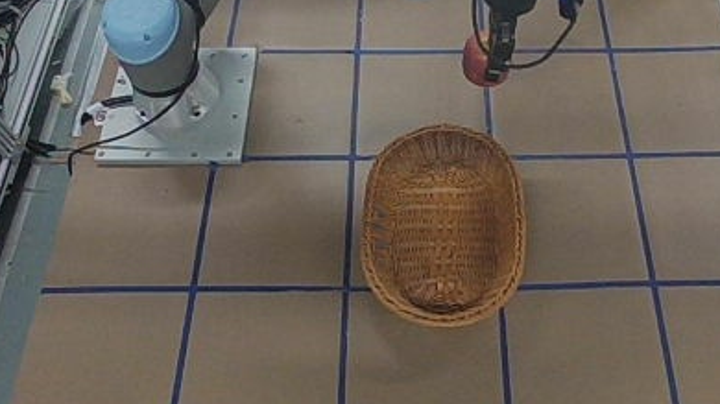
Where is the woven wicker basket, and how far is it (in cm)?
(445, 207), 110.9 cm
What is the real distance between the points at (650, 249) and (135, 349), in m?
0.807
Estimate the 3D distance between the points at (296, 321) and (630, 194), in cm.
58.3
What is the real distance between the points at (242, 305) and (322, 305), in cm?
12.3
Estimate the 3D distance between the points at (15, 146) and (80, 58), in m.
0.474
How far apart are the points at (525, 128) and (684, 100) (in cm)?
29.4
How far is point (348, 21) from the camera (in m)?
1.344
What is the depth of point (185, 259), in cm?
108.7
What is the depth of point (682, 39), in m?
1.303
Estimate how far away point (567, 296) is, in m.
1.053
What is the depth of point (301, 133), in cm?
120.6
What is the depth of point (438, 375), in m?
0.994
